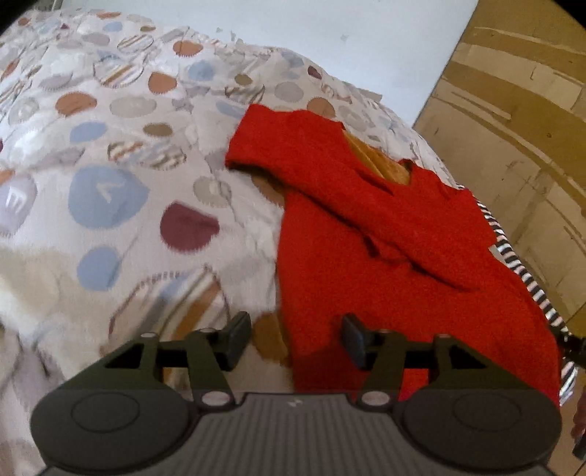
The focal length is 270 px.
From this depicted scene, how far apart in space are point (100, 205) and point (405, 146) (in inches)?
24.09

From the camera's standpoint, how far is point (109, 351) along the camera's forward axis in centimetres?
11.4

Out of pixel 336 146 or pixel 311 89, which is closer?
pixel 336 146

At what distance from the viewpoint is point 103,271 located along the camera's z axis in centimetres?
14.4

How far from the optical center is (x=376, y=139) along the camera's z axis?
517mm

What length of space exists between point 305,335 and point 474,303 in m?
0.189

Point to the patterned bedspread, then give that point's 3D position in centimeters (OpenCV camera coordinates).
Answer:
(109, 154), at (-17.7, -9.5, 20.0)

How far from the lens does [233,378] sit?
0.427ft

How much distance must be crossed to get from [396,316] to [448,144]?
130.9 centimetres

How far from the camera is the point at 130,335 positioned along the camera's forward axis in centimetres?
12.5

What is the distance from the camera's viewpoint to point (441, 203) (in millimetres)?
416

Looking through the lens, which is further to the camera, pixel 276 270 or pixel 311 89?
pixel 311 89

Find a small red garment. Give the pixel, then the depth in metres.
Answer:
(385, 234), 0.239 metres

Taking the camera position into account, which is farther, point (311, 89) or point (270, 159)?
point (311, 89)

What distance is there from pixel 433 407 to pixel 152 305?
0.490 feet

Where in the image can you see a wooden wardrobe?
[513, 128]

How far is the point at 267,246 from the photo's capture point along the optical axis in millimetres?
202

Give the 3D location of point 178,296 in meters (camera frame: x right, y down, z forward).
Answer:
(-0.071, 0.026, 0.151)

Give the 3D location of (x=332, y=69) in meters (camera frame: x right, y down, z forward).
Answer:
(0.185, -0.961, 1.173)

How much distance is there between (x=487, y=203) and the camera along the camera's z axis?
890 mm
